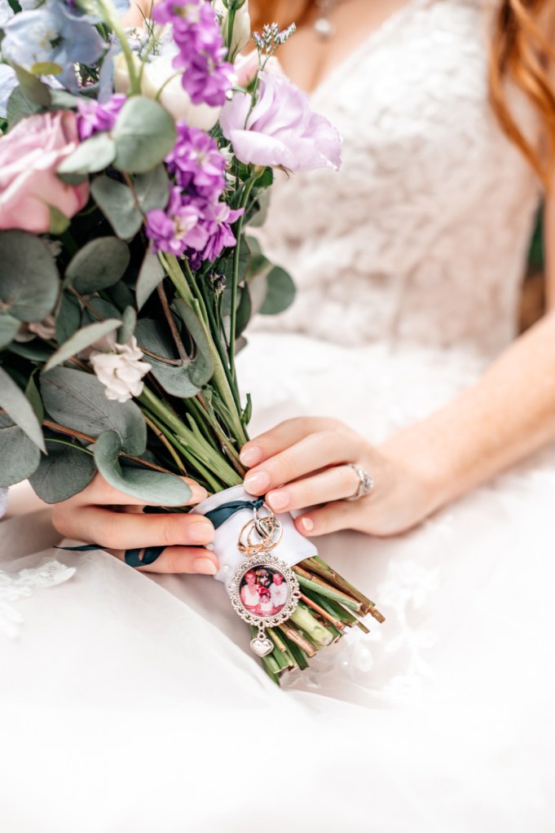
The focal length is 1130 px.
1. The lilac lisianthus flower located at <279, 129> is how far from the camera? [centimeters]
roughly 56.6 cm
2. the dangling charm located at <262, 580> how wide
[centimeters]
roughly 3.5 cm
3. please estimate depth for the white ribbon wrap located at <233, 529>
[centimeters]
roughly 61.8 cm
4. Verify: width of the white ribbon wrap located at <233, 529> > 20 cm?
nope
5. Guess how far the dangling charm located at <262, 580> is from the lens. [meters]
roughly 0.609 m
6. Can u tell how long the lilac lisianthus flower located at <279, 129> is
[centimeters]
roughly 6.3 cm
